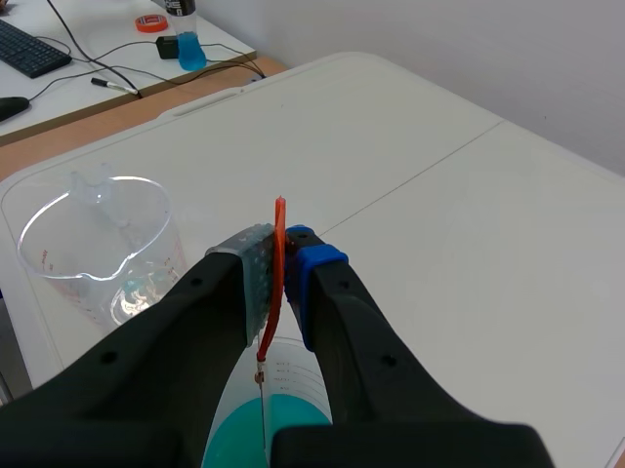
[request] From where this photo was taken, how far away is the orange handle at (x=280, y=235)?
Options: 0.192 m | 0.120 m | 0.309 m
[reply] 0.120 m
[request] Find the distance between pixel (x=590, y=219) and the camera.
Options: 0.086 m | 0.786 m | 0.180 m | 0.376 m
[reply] 0.376 m
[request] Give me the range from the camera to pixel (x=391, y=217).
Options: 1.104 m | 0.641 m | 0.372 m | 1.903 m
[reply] 0.372 m
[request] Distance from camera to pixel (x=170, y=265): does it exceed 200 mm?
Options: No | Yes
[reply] Yes
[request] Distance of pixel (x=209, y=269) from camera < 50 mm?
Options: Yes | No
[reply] No
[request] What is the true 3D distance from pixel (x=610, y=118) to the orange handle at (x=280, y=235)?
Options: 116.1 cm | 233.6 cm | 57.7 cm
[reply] 57.7 cm
